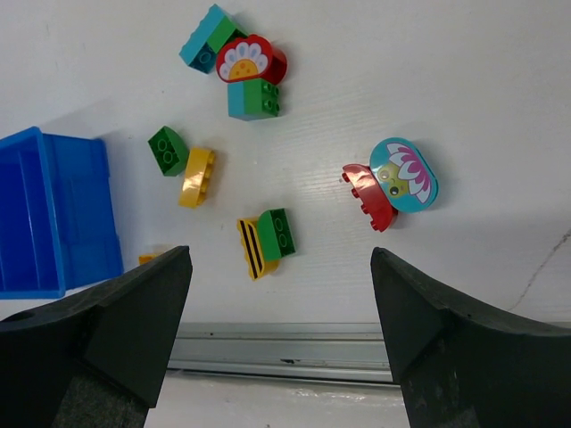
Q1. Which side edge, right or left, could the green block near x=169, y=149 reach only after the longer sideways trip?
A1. right

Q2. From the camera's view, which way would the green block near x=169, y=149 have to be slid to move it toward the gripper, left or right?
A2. right

